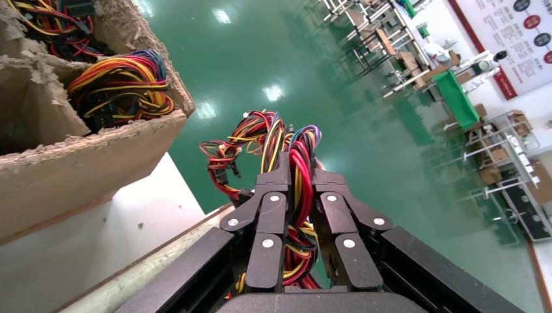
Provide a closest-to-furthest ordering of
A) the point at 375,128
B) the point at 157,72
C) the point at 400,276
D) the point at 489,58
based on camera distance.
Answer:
1. the point at 400,276
2. the point at 157,72
3. the point at 375,128
4. the point at 489,58

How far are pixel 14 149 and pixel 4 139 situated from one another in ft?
0.043

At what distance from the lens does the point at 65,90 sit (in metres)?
0.260

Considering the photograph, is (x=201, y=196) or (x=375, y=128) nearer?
(x=201, y=196)

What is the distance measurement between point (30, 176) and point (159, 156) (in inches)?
5.76

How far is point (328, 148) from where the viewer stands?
258.9 cm

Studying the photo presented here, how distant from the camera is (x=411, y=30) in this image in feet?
10.983

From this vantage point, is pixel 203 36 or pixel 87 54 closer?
pixel 87 54

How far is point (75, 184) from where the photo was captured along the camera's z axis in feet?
0.861

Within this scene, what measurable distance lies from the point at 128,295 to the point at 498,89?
751.5 centimetres

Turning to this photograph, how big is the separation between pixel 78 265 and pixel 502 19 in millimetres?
7480

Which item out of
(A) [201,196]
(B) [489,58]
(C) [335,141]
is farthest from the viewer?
(B) [489,58]

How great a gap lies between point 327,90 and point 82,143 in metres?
2.936

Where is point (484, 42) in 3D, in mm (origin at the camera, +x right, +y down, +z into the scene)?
(4203, -2378, 5712)

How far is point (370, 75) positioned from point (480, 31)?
11.608ft

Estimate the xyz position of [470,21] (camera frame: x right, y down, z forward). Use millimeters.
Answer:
(3910, -2813, 5708)

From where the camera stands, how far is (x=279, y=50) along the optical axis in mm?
2662

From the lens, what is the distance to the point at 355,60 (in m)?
3.828

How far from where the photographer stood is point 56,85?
0.232 meters

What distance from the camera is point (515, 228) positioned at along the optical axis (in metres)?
5.978

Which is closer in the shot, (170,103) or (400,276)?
(400,276)

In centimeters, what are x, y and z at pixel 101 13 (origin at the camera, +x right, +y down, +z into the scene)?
(-18.7, -15.5, 29.7)

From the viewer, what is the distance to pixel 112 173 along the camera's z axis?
29.4cm
